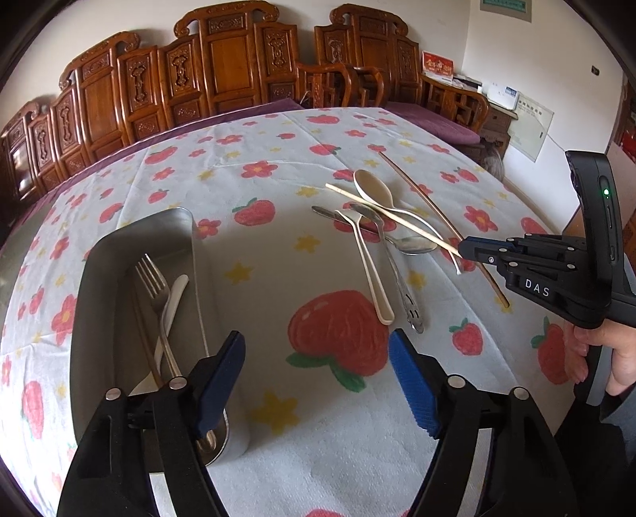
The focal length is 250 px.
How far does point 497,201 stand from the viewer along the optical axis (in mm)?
328

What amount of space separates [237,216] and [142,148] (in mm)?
915

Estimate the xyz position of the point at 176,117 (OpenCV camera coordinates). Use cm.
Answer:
(-68.6, -74.1, 86.8)

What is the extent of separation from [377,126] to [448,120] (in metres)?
0.855

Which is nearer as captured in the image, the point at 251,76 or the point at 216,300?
the point at 216,300

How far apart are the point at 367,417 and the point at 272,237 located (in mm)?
189

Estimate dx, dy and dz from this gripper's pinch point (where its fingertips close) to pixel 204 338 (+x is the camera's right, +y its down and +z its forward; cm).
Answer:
(-6.1, 0.2, -1.0)

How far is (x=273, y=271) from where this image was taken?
0.723 ft

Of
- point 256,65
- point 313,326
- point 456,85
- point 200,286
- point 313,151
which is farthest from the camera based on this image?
point 456,85

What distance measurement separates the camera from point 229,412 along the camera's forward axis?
0.104m

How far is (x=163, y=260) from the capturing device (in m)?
0.222

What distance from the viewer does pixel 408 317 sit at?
0.193m

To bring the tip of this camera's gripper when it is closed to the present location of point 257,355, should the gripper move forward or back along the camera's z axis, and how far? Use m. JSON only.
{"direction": "forward", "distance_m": 0.041}

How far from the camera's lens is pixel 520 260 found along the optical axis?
0.133 metres

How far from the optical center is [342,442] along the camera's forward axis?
133 mm

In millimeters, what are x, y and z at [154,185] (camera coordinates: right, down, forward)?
(-272, -141, 324)

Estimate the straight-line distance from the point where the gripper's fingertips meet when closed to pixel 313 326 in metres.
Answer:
0.059

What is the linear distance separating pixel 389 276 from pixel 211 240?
0.612 feet

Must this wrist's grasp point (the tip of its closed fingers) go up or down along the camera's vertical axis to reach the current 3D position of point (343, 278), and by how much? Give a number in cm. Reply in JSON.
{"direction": "up", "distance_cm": 2.7}

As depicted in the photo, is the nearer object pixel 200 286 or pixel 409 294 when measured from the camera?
pixel 200 286

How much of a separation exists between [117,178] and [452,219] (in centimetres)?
61.8

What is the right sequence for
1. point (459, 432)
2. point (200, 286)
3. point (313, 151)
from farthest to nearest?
point (313, 151) → point (200, 286) → point (459, 432)

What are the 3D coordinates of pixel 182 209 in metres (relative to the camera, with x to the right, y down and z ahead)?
(-0.123, -0.055, 0.193)

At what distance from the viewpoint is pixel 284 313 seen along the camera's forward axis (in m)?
0.195

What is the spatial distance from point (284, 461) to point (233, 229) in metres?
0.226

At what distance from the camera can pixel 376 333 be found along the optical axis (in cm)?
18.6
